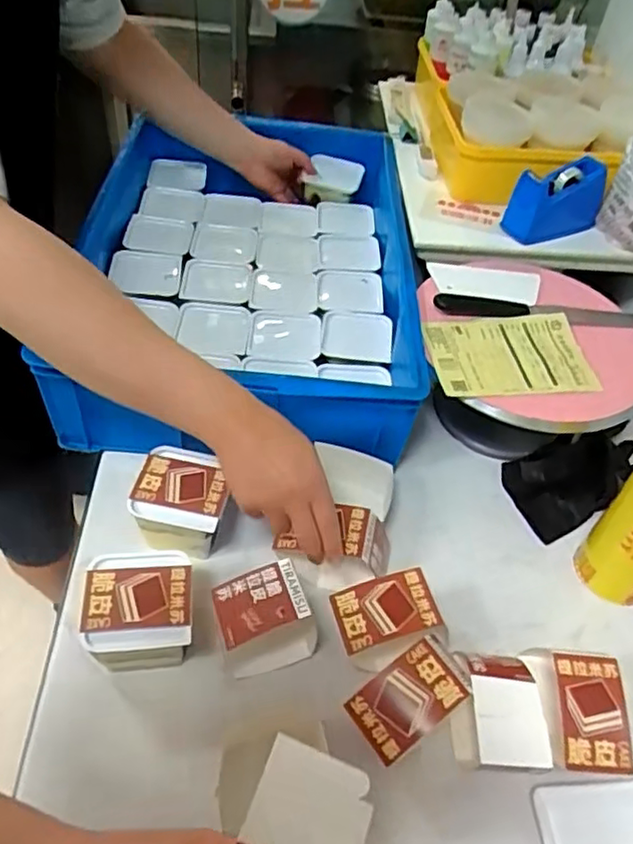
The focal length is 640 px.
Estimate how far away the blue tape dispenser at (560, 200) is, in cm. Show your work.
Edges: (503, 215), (606, 188)
Actual size ~ 15.2 cm
Apparent size = sqrt((606 - 503)**2 + (215 - 188)**2) = 106 px
Distance = focal length * actual size / apparent size = 640 * 15.2 / 106 = 91.8 cm
